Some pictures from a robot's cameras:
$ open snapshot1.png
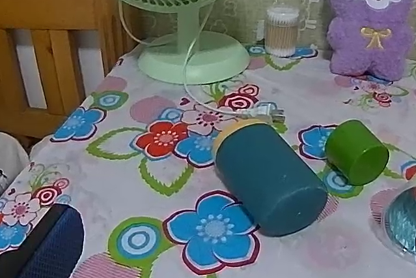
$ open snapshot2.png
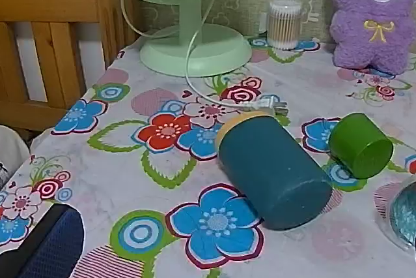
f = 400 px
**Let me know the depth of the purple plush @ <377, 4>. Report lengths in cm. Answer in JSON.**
{"estimate_cm": 55.6}

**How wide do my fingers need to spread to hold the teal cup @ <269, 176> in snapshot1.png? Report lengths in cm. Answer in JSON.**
{"estimate_cm": 6.5}

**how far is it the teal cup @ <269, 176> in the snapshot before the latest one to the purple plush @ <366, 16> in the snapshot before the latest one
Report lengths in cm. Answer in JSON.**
{"estimate_cm": 34.3}

